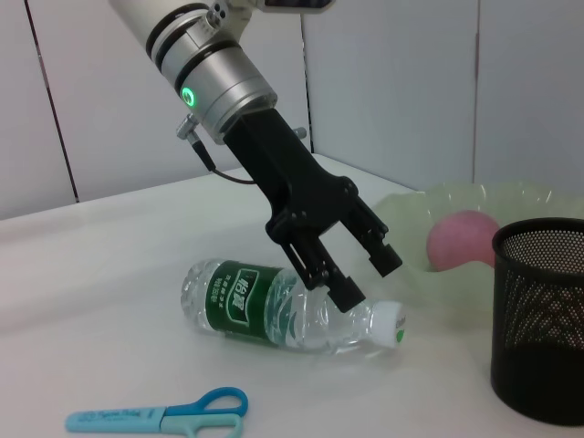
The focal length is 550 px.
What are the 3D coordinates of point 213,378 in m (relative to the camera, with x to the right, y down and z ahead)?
(-0.062, 0.117, 0.412)

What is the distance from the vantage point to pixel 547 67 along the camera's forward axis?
0.520 m

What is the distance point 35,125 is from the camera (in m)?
0.805

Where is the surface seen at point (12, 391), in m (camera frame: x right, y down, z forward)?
(-0.216, 0.129, 0.422)

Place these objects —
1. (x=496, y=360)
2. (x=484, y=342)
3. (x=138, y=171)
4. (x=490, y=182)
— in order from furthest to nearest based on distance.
1. (x=138, y=171)
2. (x=490, y=182)
3. (x=484, y=342)
4. (x=496, y=360)

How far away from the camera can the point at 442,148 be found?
0.685 metres

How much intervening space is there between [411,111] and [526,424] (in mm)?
464

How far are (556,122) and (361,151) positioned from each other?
361mm

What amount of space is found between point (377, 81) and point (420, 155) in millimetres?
125

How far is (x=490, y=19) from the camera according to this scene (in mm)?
567

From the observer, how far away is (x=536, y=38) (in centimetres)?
52.4

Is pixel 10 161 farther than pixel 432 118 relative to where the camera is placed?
Yes

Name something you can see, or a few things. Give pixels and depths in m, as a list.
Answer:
- white cap [390, 325]: 0.392 m

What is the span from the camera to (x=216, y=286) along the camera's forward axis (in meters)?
0.435

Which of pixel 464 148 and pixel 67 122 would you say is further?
pixel 67 122

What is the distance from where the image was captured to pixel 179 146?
35.59 inches

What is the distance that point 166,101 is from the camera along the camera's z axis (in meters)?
0.870

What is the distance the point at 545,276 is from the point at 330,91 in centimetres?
63.8
